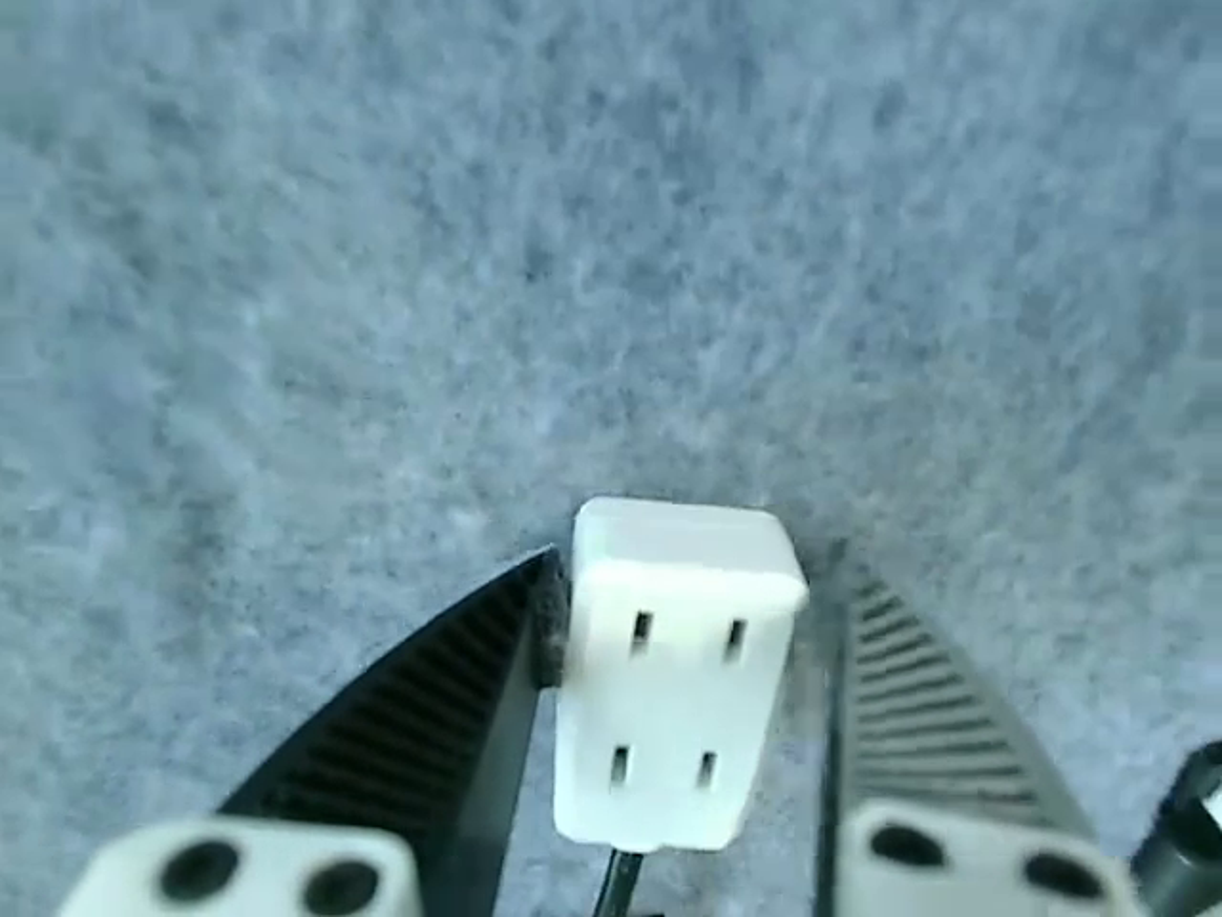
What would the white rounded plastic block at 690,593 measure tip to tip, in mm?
50 mm
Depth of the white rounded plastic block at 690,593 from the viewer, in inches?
4.2 in
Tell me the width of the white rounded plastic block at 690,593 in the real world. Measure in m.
0.028 m
